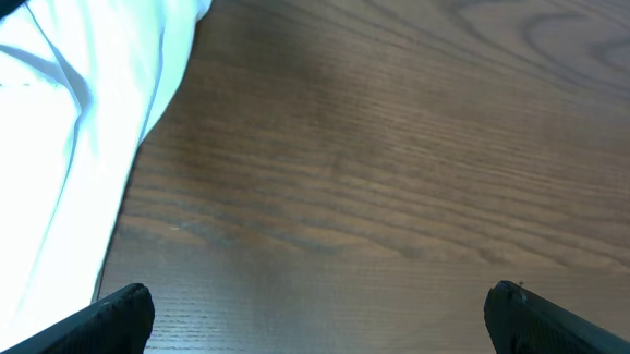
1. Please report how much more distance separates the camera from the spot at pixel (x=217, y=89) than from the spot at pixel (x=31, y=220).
0.071 metres.
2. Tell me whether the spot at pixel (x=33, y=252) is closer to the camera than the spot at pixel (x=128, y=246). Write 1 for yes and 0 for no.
1
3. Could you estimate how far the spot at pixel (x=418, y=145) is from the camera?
0.321 metres.
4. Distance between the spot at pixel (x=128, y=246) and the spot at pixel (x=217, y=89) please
0.133 metres.
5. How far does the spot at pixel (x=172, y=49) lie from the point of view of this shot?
0.259 metres.
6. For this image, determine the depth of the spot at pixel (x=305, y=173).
0.290 metres.
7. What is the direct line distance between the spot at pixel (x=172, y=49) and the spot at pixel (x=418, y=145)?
0.217 metres.
